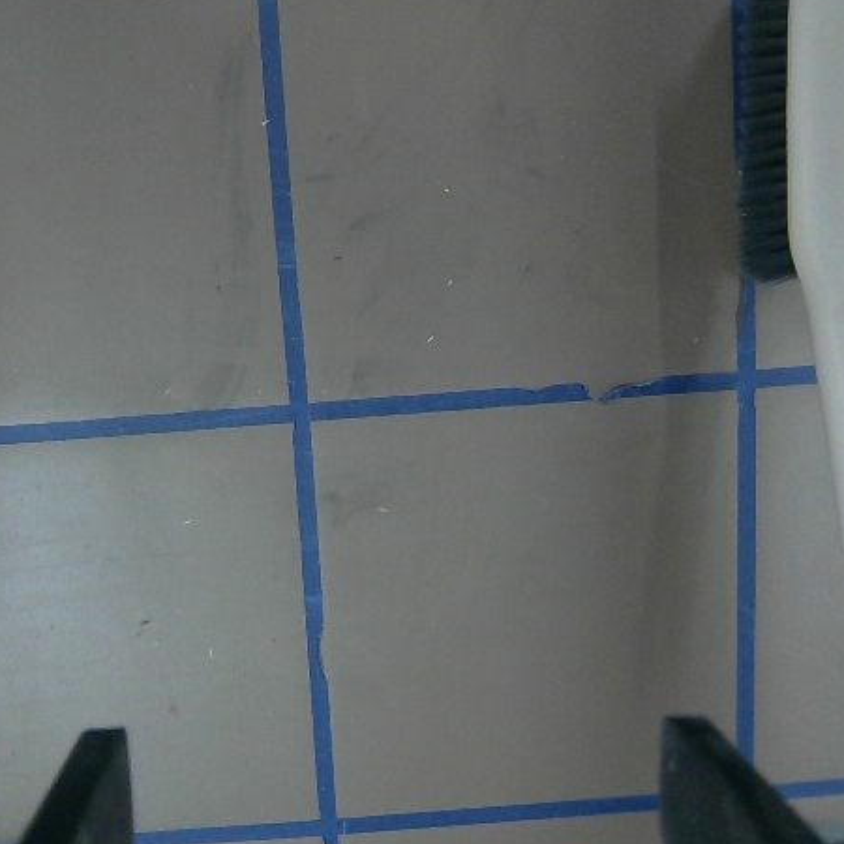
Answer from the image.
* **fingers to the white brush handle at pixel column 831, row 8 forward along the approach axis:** 25.9cm
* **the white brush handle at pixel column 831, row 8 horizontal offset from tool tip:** 21.6cm to the right
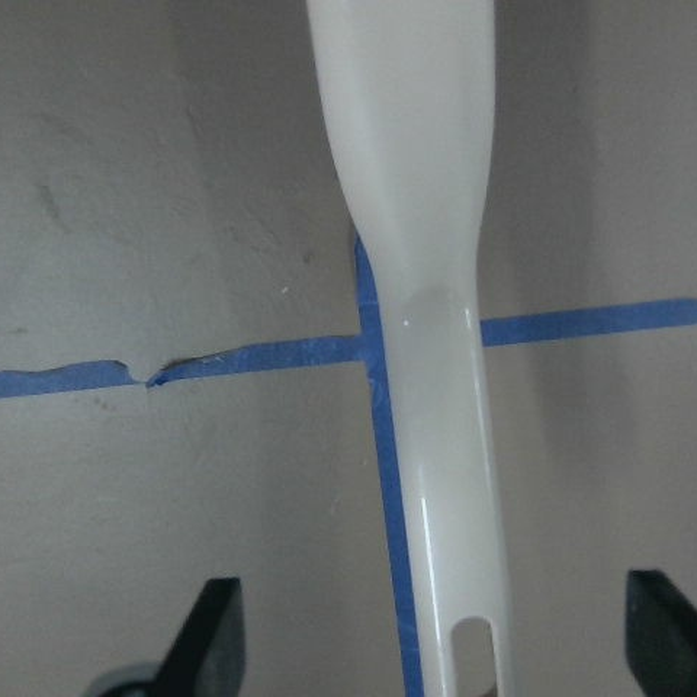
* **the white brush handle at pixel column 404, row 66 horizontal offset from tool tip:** 0.7cm to the left
